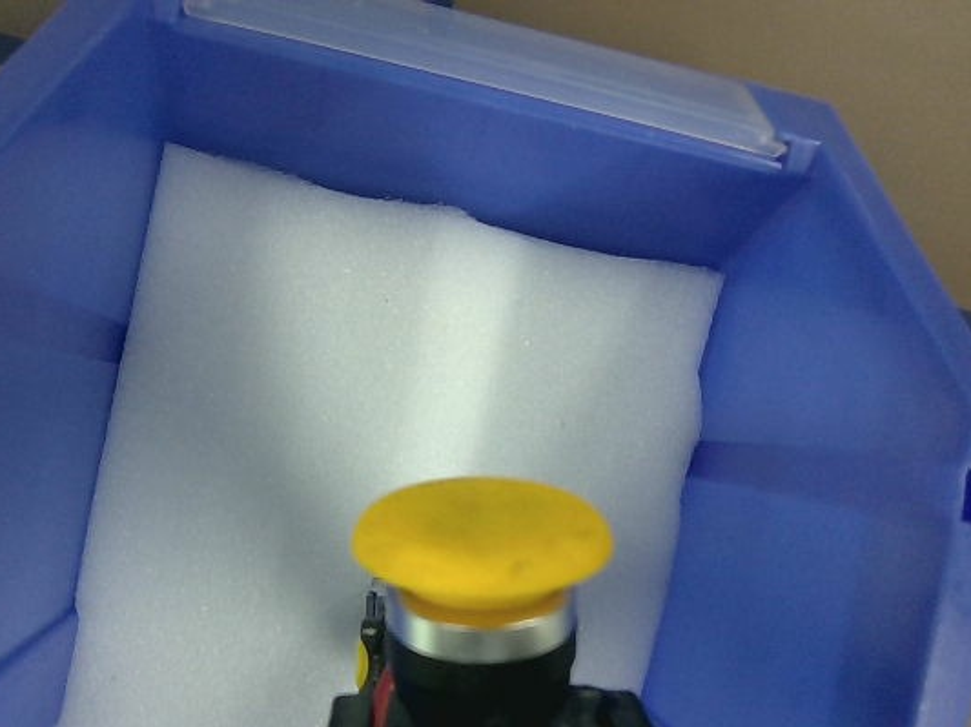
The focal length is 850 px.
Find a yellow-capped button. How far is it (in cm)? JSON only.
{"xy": [467, 545], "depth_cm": 13.8}
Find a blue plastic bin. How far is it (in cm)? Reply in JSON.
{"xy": [811, 675], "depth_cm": 19.0}
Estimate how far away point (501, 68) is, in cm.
21.5
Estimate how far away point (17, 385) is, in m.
0.172
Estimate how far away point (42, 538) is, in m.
0.206
